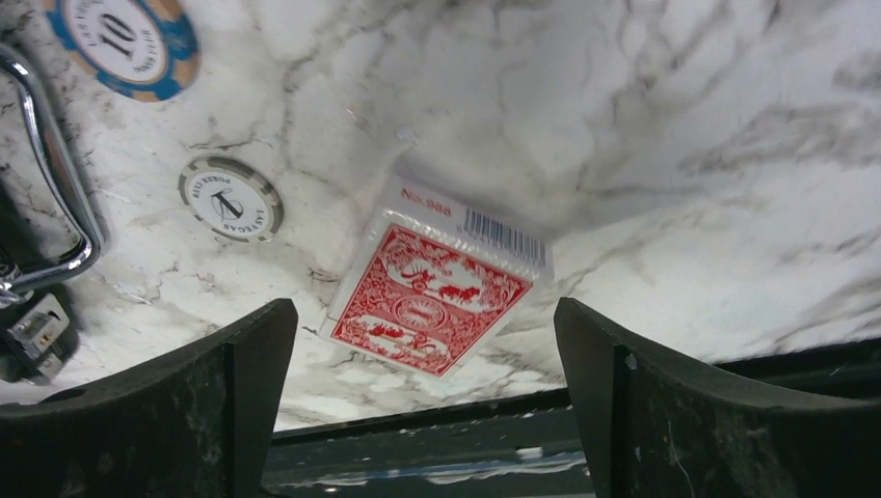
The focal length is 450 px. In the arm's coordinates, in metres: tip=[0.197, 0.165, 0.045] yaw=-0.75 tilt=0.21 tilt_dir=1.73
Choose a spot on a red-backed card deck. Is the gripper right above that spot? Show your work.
Red-backed card deck: pixel (448, 267)
Spot straight below the gripper: (436, 270)
Gap right in the image ≈ 0.004 m
Gap up in the image ≈ 0.003 m
Image right, in the arm's axes = (cos(yaw), sin(yaw)) = (cos(-0.75), sin(-0.75)) = (0.732, -0.682)
Image up, in the arm's axes = (-sin(yaw), cos(yaw)) = (0.682, 0.732)
Move = gap right · image right + gap up · image up = 0.004 · (0.732, -0.682) + 0.003 · (0.682, 0.732) = (0.005, -0.001) m
Goal = tip + move = (0.197, 0.165) + (0.005, -0.001) = (0.202, 0.164) m
Distance to move = √(0.005² + (-0.001)²) = 0.005 m
Lined up (within 0.02 m)? 0.005 < 0.02, so yes
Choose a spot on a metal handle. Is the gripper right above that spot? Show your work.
Metal handle: pixel (53, 270)
Spot straight below the gripper: (436, 270)
Gap right in the image ≈ -0.169 m
Gap up in the image ≈ -0.021 m
Image right, in the arm's axes = (cos(yaw), sin(yaw)) = (cos(-0.75), sin(-0.75)) = (0.732, -0.682)
Image up, in the arm's axes = (-sin(yaw), cos(yaw)) = (0.682, 0.732)
Move = gap right · image right + gap up · image up = -0.169 · (0.732, -0.682) + (-0.021) · (0.682, 0.732) = (-0.138, 0.100) m
Goal = tip + move = (0.197, 0.165) + (-0.138, 0.100) = (0.059, 0.265) m
Distance to move = √((-0.138)² + 0.100²) = 0.170 m
Lined up (within 0.02 m)? 0.170 ≥ 0.02, so no
